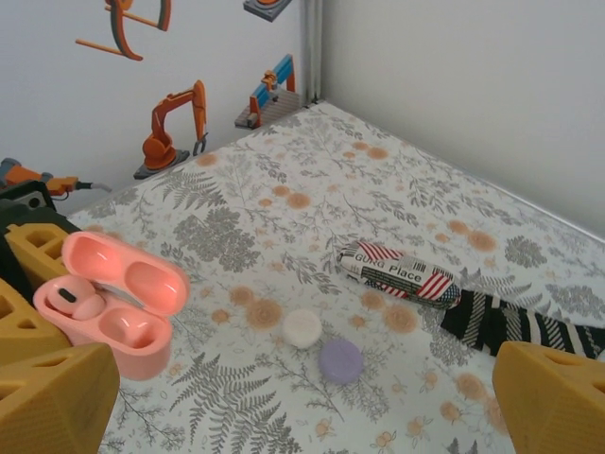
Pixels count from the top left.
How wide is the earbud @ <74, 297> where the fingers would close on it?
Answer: 0.015 meters.
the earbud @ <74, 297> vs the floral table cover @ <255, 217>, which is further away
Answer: The floral table cover.
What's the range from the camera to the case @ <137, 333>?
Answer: 0.155 meters.
